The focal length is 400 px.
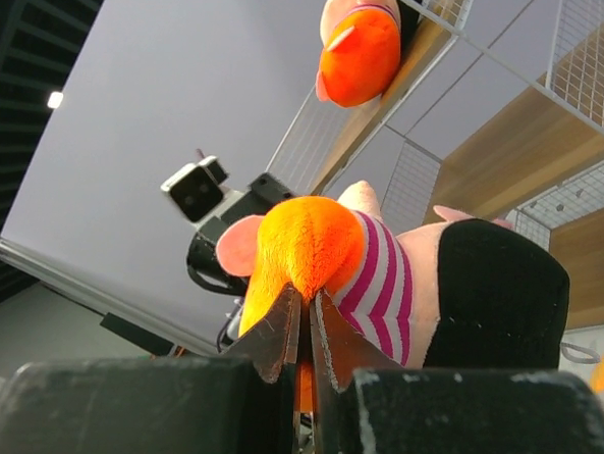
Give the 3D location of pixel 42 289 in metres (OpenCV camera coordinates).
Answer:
(-2.671, 0.640, 4.120)

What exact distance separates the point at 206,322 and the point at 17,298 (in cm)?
393.7

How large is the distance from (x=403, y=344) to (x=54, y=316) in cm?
446.2

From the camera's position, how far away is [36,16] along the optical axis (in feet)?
8.097

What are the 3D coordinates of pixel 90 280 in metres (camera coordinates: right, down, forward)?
(-0.464, 0.116, 0.878)

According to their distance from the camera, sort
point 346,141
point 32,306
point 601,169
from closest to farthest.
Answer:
1. point 346,141
2. point 601,169
3. point 32,306

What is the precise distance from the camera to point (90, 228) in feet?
2.809

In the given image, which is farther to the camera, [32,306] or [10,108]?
[32,306]

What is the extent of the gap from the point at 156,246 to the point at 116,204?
118 mm

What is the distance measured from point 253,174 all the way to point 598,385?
658 millimetres

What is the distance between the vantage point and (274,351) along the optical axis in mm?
80

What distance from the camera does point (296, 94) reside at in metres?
0.811

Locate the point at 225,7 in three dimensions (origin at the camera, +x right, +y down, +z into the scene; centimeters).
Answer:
(-14.7, -42.1, 77.8)

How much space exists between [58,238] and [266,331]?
0.925 meters

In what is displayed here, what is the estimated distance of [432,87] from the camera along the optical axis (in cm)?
61.7

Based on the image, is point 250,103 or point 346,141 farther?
point 250,103

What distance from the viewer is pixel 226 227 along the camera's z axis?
0.337 meters

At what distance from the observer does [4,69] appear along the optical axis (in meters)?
2.475

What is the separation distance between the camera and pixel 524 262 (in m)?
0.170

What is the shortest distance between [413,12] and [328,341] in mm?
429

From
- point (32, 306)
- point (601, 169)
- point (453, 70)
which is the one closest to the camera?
point (453, 70)

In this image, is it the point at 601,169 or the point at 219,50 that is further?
the point at 219,50

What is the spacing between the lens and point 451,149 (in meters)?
0.639
